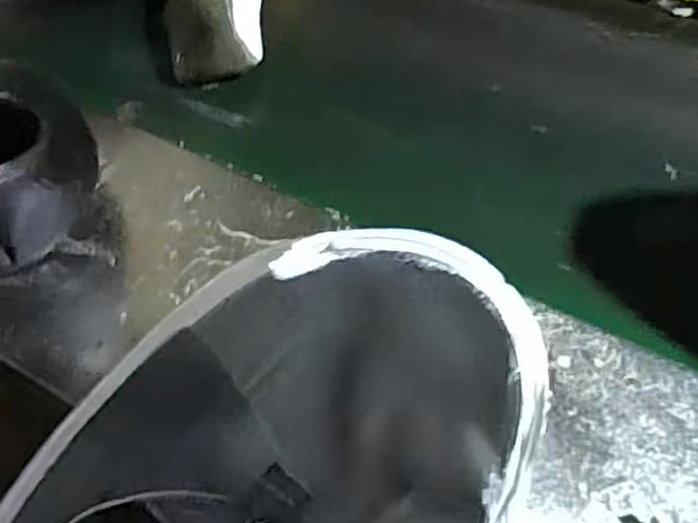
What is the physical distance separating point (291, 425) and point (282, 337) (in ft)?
0.133

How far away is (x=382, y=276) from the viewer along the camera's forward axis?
1.029ft

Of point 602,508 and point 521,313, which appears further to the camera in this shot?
point 602,508

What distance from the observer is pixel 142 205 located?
1.743 feet

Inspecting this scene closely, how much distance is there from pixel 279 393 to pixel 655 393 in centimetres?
26.5

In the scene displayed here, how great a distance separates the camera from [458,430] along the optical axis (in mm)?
314

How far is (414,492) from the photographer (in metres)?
0.314

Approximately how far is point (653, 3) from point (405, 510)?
653mm

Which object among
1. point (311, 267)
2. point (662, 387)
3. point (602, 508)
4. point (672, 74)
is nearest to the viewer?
point (311, 267)

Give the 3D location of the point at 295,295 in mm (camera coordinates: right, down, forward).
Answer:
(-25, 15, 309)

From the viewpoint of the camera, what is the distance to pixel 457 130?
0.619 m

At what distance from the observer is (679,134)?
2.079ft

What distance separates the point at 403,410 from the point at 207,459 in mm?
91

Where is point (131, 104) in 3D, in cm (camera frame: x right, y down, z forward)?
(-21.6, -15.7, 64.8)

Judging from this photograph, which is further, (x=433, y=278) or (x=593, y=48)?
(x=593, y=48)

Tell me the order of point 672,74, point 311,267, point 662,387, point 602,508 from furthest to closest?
point 672,74
point 662,387
point 602,508
point 311,267

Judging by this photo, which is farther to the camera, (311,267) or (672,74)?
(672,74)

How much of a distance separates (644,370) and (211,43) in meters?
0.465

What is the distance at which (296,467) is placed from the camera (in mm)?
318

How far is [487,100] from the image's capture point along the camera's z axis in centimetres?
67.4

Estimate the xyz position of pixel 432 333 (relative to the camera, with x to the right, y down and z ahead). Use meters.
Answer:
(0.039, 0.033, 0.316)

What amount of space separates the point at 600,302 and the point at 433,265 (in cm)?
23.8

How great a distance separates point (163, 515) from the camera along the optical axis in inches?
12.26
